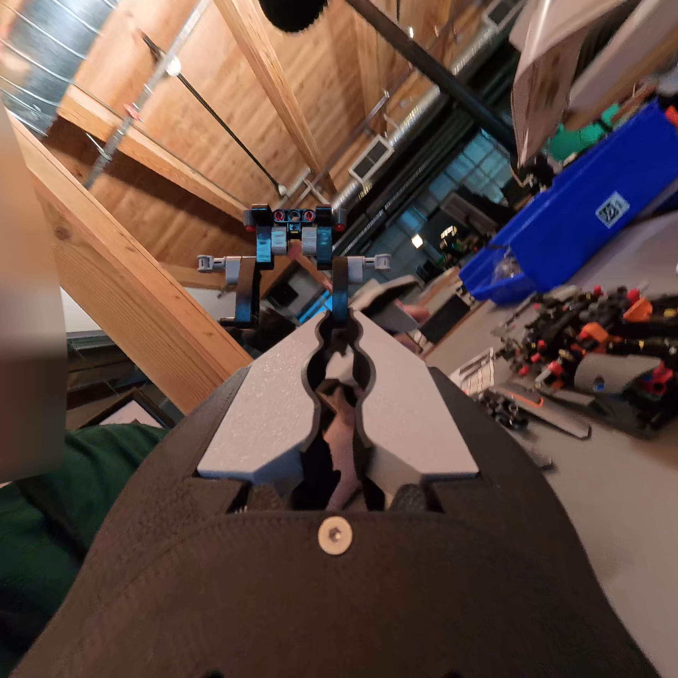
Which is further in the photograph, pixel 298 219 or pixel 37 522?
pixel 37 522

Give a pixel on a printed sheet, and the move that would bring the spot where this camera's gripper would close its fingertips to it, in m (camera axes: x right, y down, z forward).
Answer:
(477, 370), offset (0.201, 0.061, 0.263)

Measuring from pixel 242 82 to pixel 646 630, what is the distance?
12.543 ft

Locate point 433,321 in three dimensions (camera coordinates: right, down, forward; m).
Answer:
(0.236, -0.044, 0.709)

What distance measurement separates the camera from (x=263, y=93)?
2.984m

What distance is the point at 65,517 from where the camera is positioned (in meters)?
0.280

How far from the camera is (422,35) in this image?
4049 mm

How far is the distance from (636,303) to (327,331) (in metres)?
0.231

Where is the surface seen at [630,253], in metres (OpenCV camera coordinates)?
(0.350, -0.103, 0.341)

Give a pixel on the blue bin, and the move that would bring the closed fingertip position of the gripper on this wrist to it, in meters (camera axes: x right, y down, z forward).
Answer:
[587,220], offset (0.355, -0.155, 0.255)

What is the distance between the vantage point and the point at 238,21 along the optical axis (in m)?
2.065

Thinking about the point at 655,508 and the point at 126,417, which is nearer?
the point at 655,508

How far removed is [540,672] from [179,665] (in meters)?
0.047

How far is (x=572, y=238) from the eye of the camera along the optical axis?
0.409m

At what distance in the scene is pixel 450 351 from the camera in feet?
1.926

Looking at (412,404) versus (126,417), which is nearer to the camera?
(412,404)

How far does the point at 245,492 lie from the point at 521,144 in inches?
18.22

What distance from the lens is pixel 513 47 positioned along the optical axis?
469.8cm

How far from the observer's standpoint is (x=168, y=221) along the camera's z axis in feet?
10.806
